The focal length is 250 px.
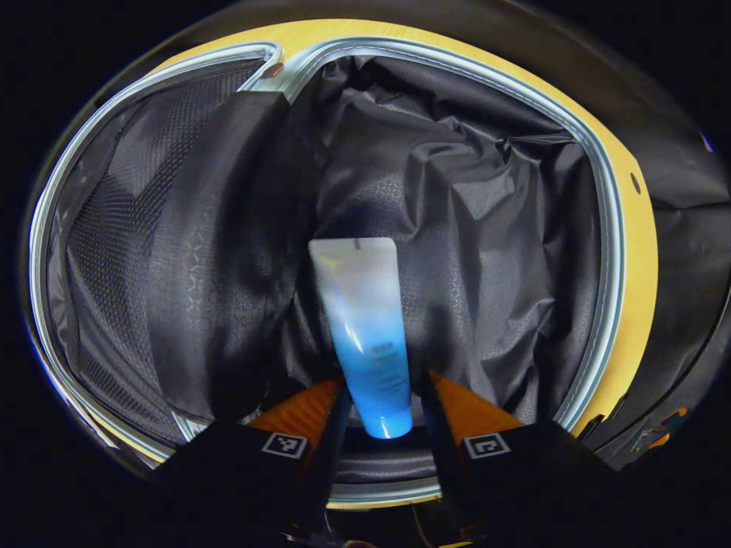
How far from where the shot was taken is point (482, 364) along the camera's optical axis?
0.517 ft

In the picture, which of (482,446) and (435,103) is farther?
(435,103)

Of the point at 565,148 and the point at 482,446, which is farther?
the point at 565,148

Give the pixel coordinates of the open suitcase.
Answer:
[615,251]

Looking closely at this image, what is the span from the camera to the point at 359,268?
0.316 feet

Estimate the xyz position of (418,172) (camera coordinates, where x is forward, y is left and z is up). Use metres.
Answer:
(0.147, -0.034, 0.077)

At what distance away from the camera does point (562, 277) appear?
0.151m

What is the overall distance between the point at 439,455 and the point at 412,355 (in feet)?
0.297

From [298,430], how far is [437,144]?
20.5cm

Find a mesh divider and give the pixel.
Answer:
[112, 251]

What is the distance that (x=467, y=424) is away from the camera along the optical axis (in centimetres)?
7.3

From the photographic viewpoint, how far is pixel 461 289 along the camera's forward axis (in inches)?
5.86

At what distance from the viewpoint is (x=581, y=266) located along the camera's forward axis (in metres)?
0.137

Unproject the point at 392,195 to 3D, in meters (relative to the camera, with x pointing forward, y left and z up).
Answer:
(0.146, -0.016, 0.057)

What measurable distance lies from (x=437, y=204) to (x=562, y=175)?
128 mm

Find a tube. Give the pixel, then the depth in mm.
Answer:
(365,327), 102 mm

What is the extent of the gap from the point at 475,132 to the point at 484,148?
0.018m

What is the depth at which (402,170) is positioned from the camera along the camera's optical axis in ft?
0.477

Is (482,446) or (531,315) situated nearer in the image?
(482,446)

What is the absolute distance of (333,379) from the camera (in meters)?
0.129
